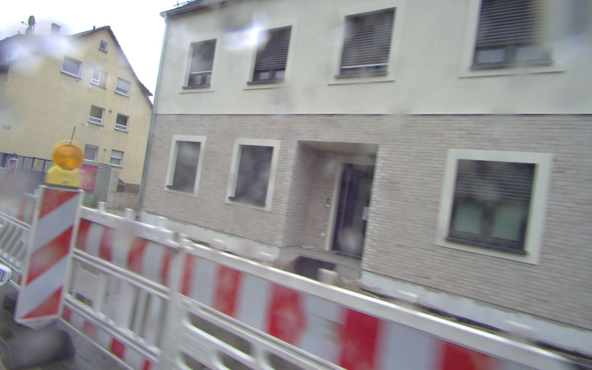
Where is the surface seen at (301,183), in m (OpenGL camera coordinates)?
(0.09, 0.23, -7.31)

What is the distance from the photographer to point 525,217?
4882mm

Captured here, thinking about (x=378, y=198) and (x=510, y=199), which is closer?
(x=510, y=199)

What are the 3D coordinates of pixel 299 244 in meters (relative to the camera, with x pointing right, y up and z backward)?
(0.05, -1.22, -7.60)

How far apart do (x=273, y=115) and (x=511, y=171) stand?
491 cm

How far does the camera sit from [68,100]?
21.5 m

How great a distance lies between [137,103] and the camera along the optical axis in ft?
84.4

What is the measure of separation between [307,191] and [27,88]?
22.2 m

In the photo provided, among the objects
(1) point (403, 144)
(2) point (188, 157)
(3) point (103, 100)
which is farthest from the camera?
(3) point (103, 100)

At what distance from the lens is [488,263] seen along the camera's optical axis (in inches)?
193

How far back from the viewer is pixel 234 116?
7.93 meters

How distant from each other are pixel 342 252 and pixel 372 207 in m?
1.99

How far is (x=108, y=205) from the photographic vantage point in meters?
12.2

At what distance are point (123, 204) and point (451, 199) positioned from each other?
12.1 metres

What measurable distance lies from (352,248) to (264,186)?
2.57m

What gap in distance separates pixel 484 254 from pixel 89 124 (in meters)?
26.5

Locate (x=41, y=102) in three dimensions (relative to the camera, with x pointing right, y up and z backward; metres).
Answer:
(-17.01, 5.83, -20.24)

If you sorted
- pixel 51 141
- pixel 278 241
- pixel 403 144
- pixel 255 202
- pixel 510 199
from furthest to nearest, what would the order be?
pixel 51 141 > pixel 255 202 > pixel 278 241 > pixel 403 144 > pixel 510 199

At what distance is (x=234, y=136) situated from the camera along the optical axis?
25.9 ft

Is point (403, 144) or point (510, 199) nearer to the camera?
point (510, 199)

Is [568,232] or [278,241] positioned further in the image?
[278,241]

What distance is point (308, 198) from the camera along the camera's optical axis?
25.4 feet

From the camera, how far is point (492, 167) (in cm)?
510
